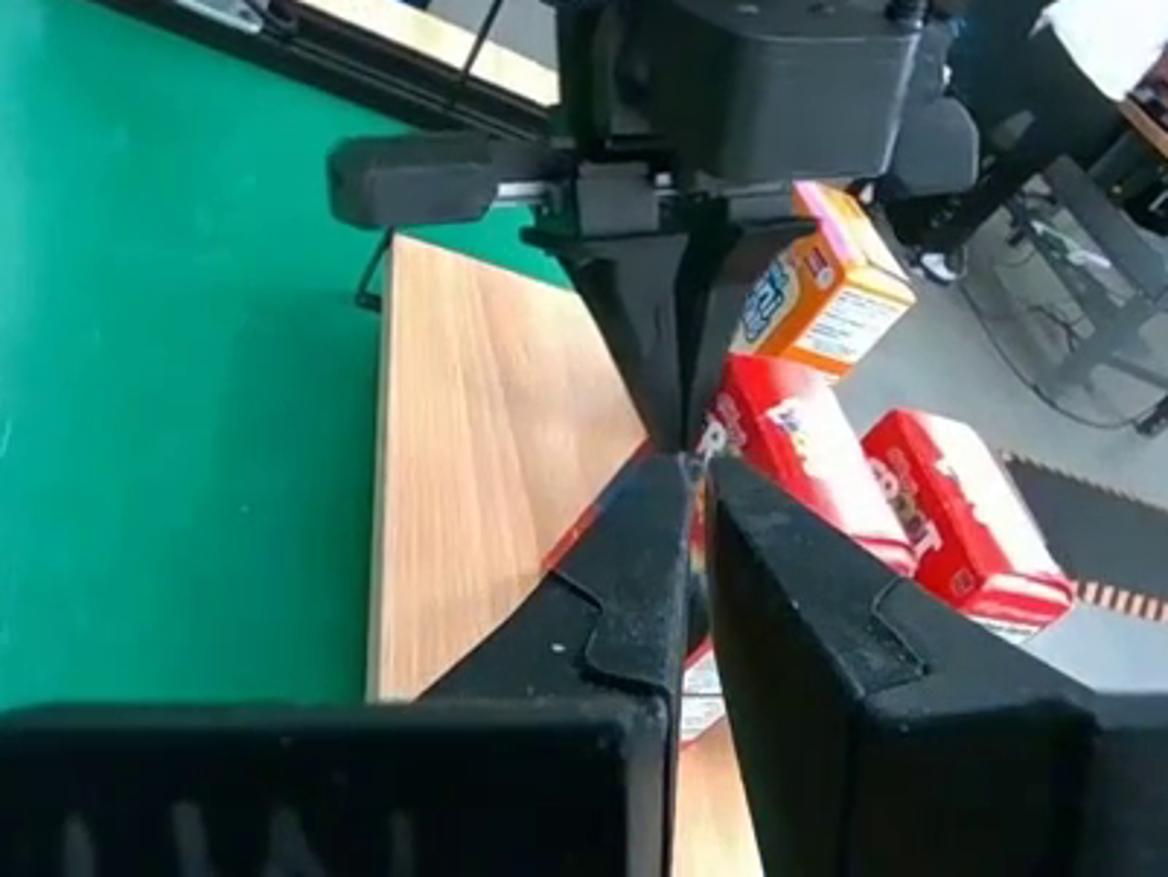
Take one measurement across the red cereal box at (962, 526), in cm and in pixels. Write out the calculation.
True span ~ 8.0 cm
Edges: (898, 410), (1024, 637)
Span in the image = sqrt((1024 - 898)**2 + (637 - 410)**2) = 260 px
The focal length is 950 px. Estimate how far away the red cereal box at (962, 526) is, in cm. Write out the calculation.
Depth = focal length * true span / span in the image = 950 * 8.0 / 260 = 29.2 cm
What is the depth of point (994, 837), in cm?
4.4
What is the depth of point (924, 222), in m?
3.44
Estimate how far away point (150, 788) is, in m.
0.04
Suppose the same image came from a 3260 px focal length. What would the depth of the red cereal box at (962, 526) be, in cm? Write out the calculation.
Depth = focal length * true span / span in the image = 3260 * 8.0 / 260 = 100.3 cm
